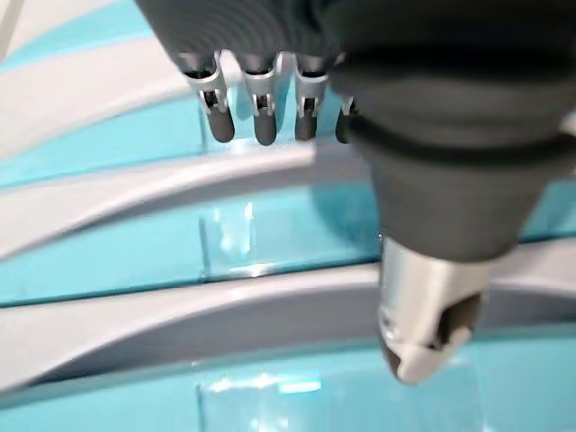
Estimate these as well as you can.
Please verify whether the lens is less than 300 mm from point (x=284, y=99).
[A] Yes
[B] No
A

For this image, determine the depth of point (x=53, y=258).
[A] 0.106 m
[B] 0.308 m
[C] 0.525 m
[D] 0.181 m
D

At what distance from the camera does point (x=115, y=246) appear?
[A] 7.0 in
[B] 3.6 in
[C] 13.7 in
A

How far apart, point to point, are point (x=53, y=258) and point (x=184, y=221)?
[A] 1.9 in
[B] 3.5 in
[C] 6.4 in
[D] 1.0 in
B

